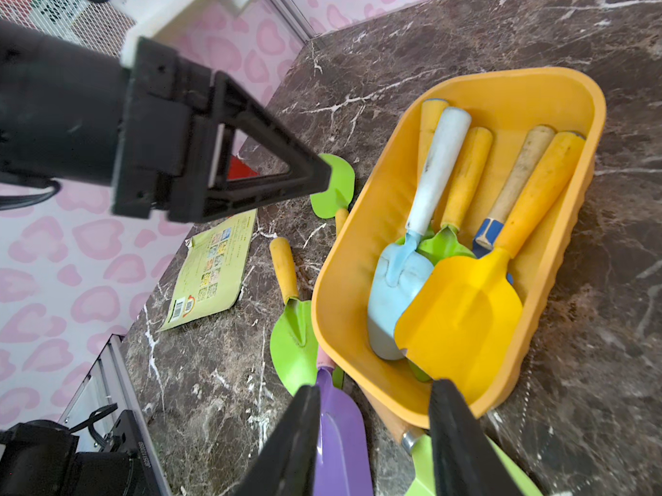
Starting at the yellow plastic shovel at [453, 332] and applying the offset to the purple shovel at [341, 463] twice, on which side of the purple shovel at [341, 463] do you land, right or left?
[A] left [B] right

A

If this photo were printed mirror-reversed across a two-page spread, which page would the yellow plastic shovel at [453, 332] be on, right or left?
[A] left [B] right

A

